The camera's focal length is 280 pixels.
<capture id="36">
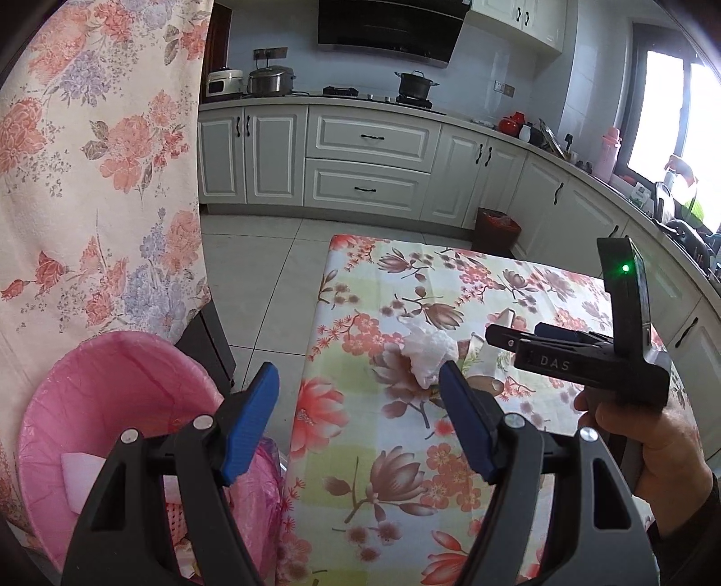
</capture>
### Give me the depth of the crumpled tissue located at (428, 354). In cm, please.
24.8

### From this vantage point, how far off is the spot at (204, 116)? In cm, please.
121.1

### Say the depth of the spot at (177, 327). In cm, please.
44.8

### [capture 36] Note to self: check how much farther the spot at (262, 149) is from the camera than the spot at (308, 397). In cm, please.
114.5

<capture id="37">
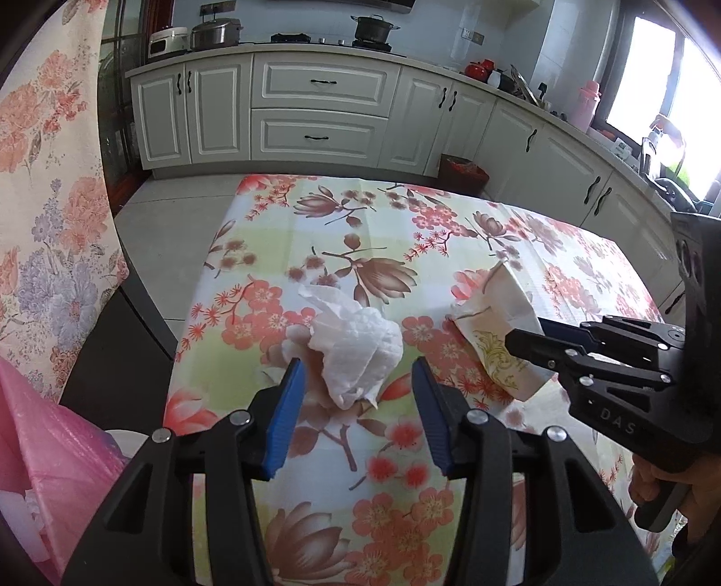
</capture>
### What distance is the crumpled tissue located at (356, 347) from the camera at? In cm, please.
14.0

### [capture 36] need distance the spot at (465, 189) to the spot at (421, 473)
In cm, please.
166.5

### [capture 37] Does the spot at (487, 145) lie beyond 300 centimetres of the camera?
no

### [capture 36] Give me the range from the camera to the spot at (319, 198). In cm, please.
161.0

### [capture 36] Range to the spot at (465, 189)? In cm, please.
152.4

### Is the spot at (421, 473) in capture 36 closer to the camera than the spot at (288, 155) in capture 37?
yes

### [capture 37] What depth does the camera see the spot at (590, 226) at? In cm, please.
72.9

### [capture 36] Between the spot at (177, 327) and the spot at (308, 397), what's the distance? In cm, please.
36.4

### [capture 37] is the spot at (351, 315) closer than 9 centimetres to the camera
no

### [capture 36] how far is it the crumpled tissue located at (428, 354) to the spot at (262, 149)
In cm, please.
158.8

